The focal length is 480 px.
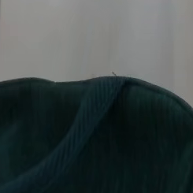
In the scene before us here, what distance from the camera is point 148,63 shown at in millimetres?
1158

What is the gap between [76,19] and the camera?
2.854 ft

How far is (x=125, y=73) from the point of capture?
1.051 meters

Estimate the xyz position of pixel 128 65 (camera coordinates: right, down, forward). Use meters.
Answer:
(0.070, -0.067, 1.063)

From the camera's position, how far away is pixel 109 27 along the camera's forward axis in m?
0.984

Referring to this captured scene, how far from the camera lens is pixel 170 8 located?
1.285 m

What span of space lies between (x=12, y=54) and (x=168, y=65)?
63.3 cm

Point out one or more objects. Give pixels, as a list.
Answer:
- bag (59, 188)

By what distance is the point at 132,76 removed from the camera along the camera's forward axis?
3.543 feet

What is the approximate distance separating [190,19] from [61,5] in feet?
2.228

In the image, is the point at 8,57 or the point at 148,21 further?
the point at 148,21

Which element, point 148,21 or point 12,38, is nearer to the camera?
point 12,38

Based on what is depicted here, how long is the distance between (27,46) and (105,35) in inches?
10.40

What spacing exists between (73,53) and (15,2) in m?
0.183

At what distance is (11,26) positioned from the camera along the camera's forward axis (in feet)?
2.327

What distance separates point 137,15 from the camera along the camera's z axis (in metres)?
1.104

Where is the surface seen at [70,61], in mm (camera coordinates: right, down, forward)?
(-46, -62, 855)
